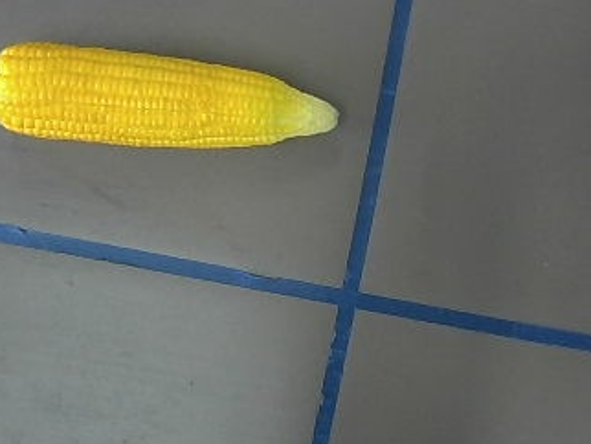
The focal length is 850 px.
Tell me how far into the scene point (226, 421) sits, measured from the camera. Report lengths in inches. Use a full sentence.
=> From where the picture was taken, point (226, 421) is about 19.1 in away.
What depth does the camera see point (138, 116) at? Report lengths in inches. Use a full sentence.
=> The estimated depth of point (138, 116) from the camera is 17.4 in.
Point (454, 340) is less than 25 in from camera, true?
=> Yes.
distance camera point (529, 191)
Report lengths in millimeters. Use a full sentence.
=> Point (529, 191) is at a depth of 486 mm.
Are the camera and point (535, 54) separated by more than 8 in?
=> Yes.
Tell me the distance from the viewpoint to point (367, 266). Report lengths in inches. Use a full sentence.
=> The depth of point (367, 266) is 19.1 in.
